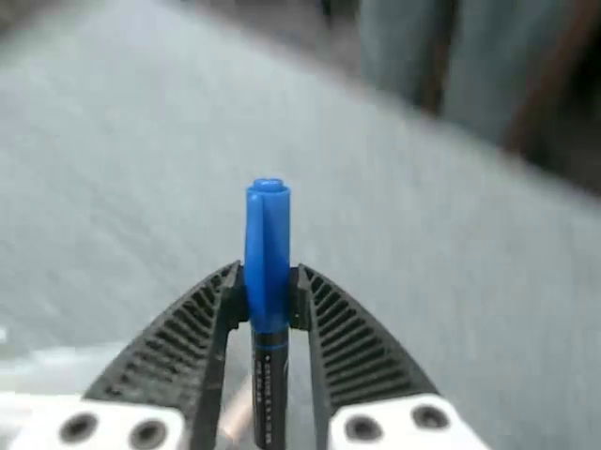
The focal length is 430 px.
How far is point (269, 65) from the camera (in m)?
0.558
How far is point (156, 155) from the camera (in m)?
0.479
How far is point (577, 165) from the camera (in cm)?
119.0
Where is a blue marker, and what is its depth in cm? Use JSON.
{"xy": [268, 196], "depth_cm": 13.1}
